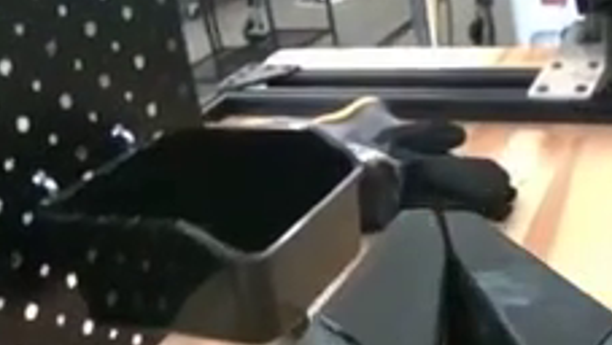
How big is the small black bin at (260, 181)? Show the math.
Physical size ≈ 12.8 cm
Opposite edges: (47, 235), (359, 235)
Size in the image = 359 − 47 = 312 px
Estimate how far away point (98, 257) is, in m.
0.347
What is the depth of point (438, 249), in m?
0.092
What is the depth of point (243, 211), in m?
0.423
